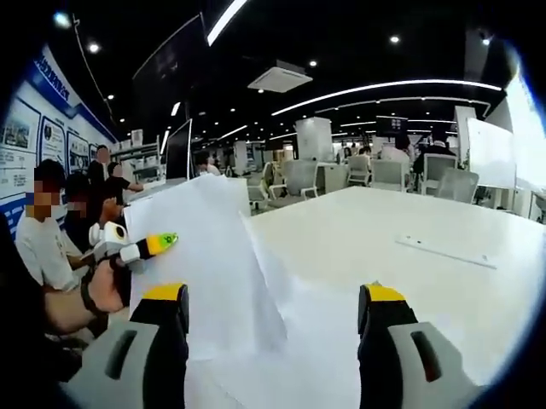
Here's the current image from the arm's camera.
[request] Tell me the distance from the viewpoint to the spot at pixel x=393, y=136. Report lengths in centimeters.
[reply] ~226.9 cm
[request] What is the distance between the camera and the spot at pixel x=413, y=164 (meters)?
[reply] ~1.679 m
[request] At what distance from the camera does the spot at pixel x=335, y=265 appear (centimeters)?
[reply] ~30.5 cm
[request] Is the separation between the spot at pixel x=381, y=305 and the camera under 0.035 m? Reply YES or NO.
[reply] NO
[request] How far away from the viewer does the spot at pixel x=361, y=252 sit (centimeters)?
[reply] ~33.0 cm
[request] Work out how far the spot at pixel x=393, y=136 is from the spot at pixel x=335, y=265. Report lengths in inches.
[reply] ~116.5 in
